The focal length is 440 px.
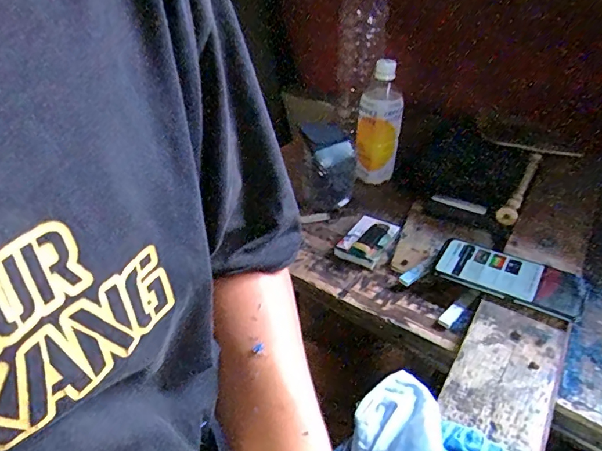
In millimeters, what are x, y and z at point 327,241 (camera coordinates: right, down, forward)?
(41, 24, 673)

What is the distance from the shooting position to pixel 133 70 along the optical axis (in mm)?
178

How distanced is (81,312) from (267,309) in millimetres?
152

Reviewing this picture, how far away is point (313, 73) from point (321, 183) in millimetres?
272

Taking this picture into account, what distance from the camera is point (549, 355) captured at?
0.459 metres

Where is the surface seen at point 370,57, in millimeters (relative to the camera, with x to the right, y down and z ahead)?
(114, -276, 724)

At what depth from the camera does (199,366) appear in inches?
10.64

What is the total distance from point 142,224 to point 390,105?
575 mm

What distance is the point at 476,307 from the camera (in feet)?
1.714

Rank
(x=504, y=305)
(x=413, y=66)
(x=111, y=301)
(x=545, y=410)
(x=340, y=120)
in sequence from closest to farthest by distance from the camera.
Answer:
1. (x=111, y=301)
2. (x=545, y=410)
3. (x=504, y=305)
4. (x=413, y=66)
5. (x=340, y=120)

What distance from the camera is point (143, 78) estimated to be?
18.3 cm

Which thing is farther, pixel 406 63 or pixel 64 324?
pixel 406 63

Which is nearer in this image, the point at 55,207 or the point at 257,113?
the point at 55,207

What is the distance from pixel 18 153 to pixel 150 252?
0.074 meters

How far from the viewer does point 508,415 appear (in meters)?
0.410

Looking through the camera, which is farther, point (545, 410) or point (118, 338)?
point (545, 410)

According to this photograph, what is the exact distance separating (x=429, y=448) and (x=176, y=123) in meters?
0.286

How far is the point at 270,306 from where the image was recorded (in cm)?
30.9

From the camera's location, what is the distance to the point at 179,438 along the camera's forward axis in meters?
0.256

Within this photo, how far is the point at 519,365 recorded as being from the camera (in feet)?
1.474

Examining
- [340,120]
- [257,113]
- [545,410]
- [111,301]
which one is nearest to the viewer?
[111,301]

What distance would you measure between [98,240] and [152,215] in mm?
32

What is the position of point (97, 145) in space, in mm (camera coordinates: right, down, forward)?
(-76, -30, 166)
